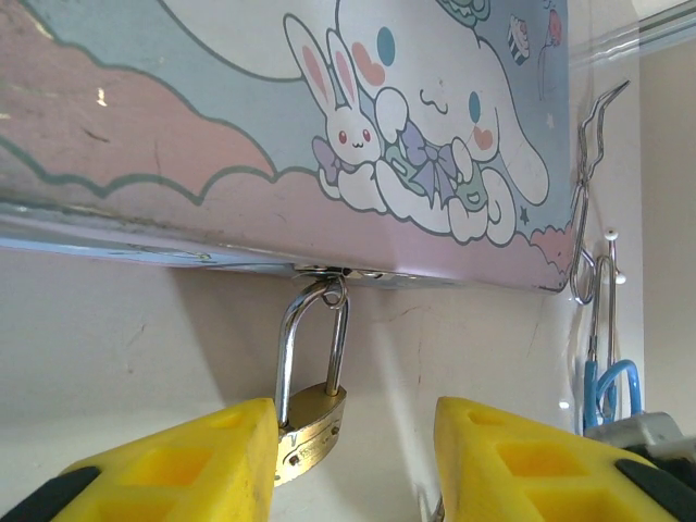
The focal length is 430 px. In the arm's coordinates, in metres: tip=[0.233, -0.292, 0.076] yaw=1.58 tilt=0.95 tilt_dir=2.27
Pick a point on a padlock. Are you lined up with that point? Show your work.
Padlock: pixel (310, 419)
Spot straight below the gripper: (216, 384)
Error right in the picture ≈ 0.021 m
Error up in the picture ≈ -0.011 m
Picture right, in the arm's axes = (cos(yaw), sin(yaw)) = (cos(1.58), sin(1.58)) = (-0.009, 1.000)
Picture up, in the arm's axes = (-sin(yaw), cos(yaw)) = (-1.000, -0.009)
Move = error right × picture right + error up × picture up = 0.021 × (-0.009, 1.000) + (-0.011) × (-1.000, -0.009) = (0.011, 0.021) m
Goal = tip + move = (0.233, -0.292) + (0.011, 0.021) = (0.244, -0.271) m
Distance to move = √(0.011² + 0.021²) = 0.024 m
Lined up (within 0.02 m)? 0.024 ≥ 0.02, so no
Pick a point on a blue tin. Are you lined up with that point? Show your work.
Blue tin: pixel (218, 141)
Spot straight below the gripper: (216, 384)
Error right in the picture ≈ -0.041 m
Error up in the picture ≈ 0.048 m
Picture right, in the arm's axes = (cos(yaw), sin(yaw)) = (cos(1.58), sin(1.58)) = (-0.009, 1.000)
Picture up, in the arm's axes = (-sin(yaw), cos(yaw)) = (-1.000, -0.009)
Move = error right × picture right + error up × picture up = -0.041 × (-0.009, 1.000) + 0.048 × (-1.000, -0.009) = (-0.048, -0.041) m
Goal = tip + move = (0.233, -0.292) + (-0.048, -0.041) = (0.185, -0.333) m
Distance to move = √((-0.048)² + (-0.041)²) = 0.063 m
Lined up (within 0.02 m)? 0.063 ≥ 0.02, so no
